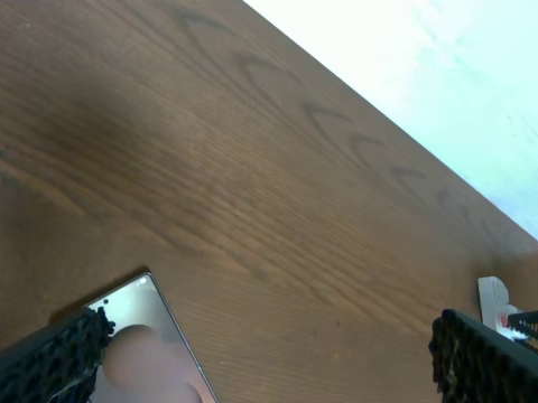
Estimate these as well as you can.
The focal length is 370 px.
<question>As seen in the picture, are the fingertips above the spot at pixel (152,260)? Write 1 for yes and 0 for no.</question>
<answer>0</answer>
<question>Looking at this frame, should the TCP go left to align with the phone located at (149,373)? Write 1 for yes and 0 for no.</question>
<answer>1</answer>
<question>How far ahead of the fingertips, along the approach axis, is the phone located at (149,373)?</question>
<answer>0.113 m</answer>
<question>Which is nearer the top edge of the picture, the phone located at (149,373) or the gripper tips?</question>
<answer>the gripper tips</answer>
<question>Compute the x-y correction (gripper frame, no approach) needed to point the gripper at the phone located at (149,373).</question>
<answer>0.089 m left, then 0.159 m down</answer>
